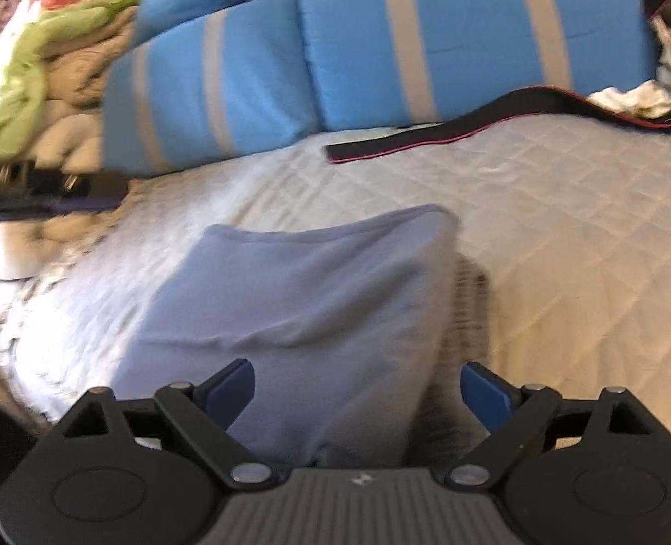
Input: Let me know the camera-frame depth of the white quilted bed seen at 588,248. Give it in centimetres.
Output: 25.7cm
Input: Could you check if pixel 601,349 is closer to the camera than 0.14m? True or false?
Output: False
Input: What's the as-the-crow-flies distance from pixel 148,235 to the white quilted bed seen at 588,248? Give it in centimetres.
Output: 63.2cm
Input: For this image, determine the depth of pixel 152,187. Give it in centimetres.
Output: 79.5cm
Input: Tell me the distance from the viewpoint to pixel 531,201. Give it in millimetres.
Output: 331mm
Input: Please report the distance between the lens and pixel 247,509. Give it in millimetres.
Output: 47mm
